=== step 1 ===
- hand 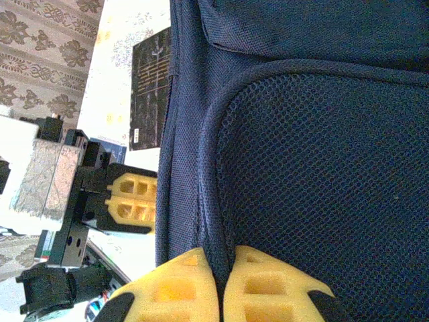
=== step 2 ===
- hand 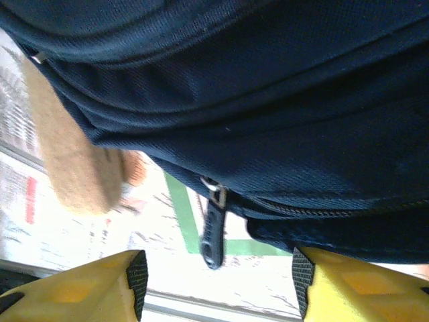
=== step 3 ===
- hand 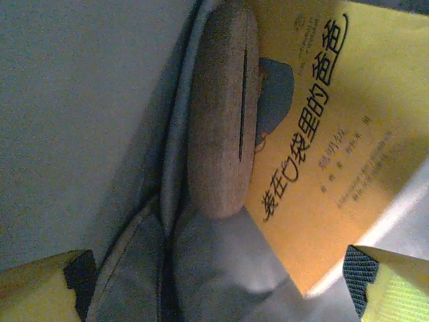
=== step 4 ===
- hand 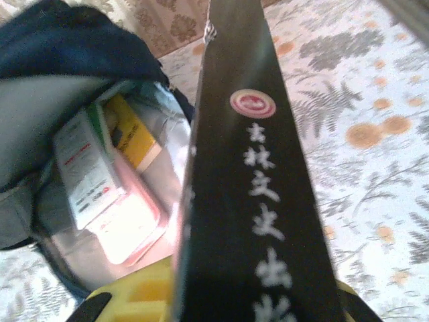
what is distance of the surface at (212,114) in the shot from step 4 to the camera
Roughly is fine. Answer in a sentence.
The distance from the camera to the surface at (212,114) in the shot from step 4 is 8cm.

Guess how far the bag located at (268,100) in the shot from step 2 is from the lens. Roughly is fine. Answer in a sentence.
The camera's distance to the bag located at (268,100) in the shot from step 2 comes out to 8cm.

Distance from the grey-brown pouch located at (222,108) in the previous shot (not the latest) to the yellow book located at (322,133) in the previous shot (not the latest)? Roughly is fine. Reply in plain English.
Straight-line distance, the yellow book located at (322,133) in the previous shot (not the latest) to the grey-brown pouch located at (222,108) in the previous shot (not the latest): 7cm.

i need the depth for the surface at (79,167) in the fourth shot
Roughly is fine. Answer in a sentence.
The z-distance from the camera to the surface at (79,167) in the fourth shot is 36cm.

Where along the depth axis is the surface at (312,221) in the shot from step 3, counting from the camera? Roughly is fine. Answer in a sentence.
The surface at (312,221) in the shot from step 3 appears at a camera distance of 15cm.

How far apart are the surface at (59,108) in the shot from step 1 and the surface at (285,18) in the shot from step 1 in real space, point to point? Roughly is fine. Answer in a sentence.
The distance of the surface at (59,108) in the shot from step 1 from the surface at (285,18) in the shot from step 1 is about 72cm.

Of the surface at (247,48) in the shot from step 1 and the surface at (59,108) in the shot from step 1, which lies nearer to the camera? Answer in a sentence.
In the depth comparison of the surface at (247,48) in the shot from step 1 and the surface at (59,108) in the shot from step 1, the closer one is the surface at (247,48) in the shot from step 1.

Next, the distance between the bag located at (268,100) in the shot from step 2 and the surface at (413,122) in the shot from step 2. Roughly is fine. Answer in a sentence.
The distance separating the bag located at (268,100) in the shot from step 2 and the surface at (413,122) in the shot from step 2 is roughly 4cm.

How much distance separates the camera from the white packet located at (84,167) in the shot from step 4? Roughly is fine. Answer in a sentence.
The white packet located at (84,167) in the shot from step 4 lies at roughly 36cm from the camera.

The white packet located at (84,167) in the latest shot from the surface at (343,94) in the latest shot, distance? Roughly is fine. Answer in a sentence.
The segment joining the white packet located at (84,167) in the latest shot and the surface at (343,94) in the latest shot has a length of 39cm.

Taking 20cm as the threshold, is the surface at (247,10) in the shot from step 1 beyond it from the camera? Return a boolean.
False

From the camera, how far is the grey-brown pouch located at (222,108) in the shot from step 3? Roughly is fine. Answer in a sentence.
From the lens, the grey-brown pouch located at (222,108) in the shot from step 3 is about 18cm away.

